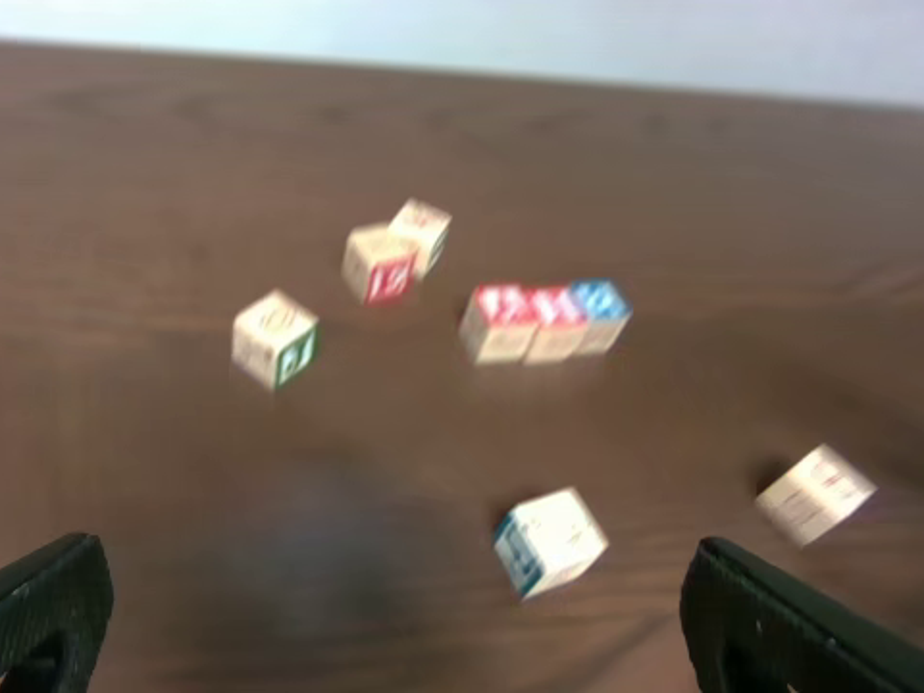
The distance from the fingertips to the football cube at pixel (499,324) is 255 mm.
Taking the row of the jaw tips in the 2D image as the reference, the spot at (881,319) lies above it.
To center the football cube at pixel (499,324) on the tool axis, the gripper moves 59 mm to the right and 66 mm down.
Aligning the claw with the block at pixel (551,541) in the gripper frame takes 66 mm to the right and 111 mm down.
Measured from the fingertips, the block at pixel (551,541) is 178 mm away.
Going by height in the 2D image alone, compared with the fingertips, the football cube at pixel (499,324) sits higher.
